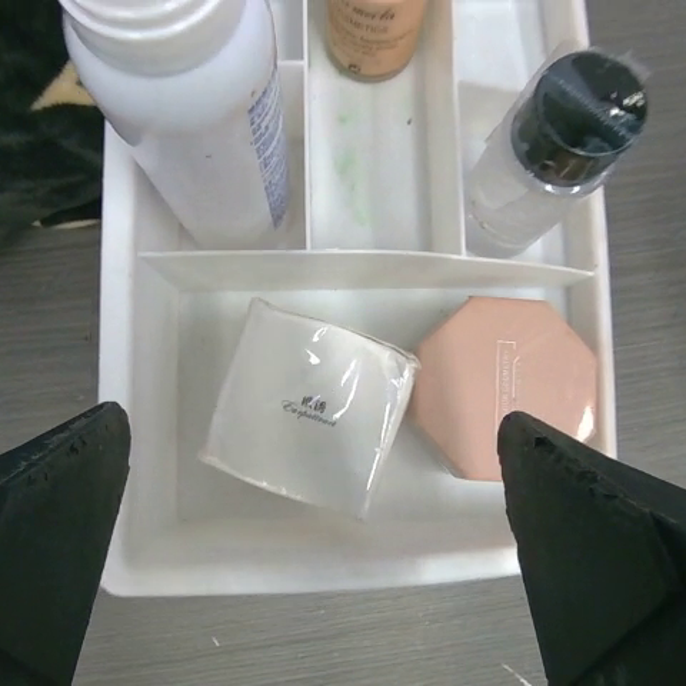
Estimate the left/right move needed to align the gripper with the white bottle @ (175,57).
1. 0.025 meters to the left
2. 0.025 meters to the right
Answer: 1. 0.025 meters to the left
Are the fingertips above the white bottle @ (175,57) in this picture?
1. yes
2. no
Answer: 2. no
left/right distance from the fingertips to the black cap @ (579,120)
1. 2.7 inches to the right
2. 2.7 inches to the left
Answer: 1. 2.7 inches to the right
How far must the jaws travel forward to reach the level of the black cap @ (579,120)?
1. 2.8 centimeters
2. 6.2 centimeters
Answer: 2. 6.2 centimeters
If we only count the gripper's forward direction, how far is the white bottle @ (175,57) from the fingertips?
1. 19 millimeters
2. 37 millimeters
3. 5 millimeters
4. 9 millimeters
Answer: 2. 37 millimeters
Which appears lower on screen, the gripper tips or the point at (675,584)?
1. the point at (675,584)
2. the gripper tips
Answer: 1. the point at (675,584)
